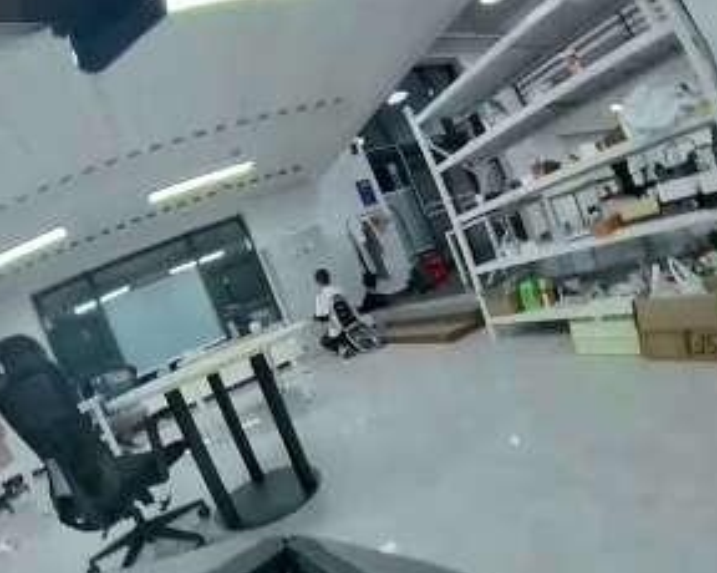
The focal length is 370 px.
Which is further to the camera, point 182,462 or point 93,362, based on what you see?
point 93,362

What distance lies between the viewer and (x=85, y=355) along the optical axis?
4.076 metres

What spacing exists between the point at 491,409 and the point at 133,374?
4499mm

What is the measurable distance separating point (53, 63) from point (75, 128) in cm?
79.2

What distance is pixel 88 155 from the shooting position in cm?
288.3

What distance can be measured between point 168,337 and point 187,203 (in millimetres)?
1933

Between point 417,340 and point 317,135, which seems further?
point 317,135

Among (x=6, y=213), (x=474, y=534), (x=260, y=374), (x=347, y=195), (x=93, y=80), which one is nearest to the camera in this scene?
(x=474, y=534)

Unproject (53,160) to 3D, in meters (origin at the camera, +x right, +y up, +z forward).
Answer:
(-2.612, 1.245, 2.614)

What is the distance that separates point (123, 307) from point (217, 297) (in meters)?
1.320

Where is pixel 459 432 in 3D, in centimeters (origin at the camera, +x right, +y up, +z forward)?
(49.3, -66.9, 167.0)

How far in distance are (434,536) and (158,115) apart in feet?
11.966

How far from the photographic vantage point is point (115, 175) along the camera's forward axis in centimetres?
322.3

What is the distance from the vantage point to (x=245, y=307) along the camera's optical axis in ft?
16.616

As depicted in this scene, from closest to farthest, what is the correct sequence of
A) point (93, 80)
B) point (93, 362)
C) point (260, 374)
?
point (260, 374)
point (93, 80)
point (93, 362)

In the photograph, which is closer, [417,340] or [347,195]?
[417,340]

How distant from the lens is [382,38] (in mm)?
3339

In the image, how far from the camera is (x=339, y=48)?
10.751 feet

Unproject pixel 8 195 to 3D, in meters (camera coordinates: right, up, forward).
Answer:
(-3.202, 1.023, 2.592)

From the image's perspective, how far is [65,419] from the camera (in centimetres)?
100.5

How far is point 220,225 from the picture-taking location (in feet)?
16.936

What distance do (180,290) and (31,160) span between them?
260.3 cm

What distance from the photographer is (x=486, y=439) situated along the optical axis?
1.517 meters
